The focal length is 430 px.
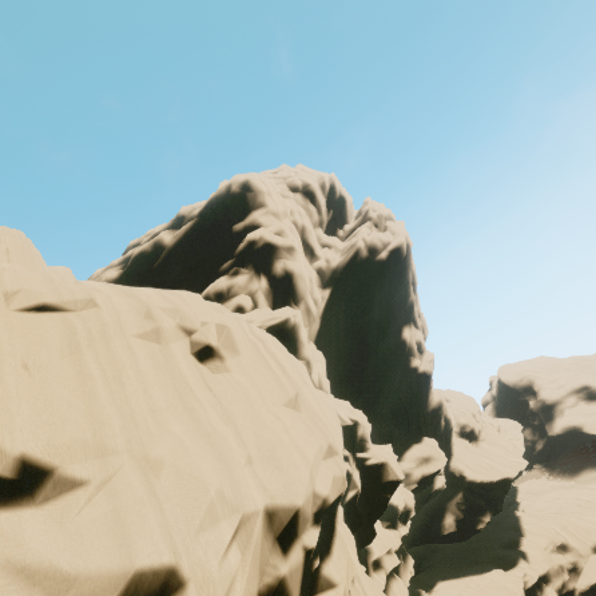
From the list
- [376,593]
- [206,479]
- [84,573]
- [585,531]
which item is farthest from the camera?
[585,531]

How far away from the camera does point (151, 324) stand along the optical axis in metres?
11.9

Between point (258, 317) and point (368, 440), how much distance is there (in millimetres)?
8384

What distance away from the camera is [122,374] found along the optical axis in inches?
400

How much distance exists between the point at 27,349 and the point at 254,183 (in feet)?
83.8

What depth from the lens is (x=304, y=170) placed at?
134 ft

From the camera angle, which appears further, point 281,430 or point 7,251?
point 7,251

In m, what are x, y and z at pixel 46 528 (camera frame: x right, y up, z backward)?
(-4.09, -3.71, -7.22)

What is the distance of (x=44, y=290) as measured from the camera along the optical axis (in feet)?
36.3

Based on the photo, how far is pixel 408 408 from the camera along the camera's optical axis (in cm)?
4109

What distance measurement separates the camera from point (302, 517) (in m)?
9.36

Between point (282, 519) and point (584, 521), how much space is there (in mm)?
47186

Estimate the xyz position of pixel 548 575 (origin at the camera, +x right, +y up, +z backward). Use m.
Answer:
(21.44, -23.56, -38.77)

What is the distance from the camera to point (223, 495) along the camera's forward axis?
8407 millimetres

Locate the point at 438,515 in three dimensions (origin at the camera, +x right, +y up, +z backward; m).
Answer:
(13.53, -20.69, -43.00)

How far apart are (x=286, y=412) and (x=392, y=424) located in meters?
31.1

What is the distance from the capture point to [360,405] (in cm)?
3841

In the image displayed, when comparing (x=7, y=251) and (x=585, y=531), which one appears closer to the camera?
(x=7, y=251)

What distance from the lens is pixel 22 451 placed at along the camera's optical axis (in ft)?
25.1

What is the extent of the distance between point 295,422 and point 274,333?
9.57m

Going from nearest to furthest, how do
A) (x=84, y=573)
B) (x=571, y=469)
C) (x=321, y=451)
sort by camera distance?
(x=84, y=573), (x=321, y=451), (x=571, y=469)

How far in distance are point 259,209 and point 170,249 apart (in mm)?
7185

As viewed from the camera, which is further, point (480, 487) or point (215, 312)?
point (480, 487)
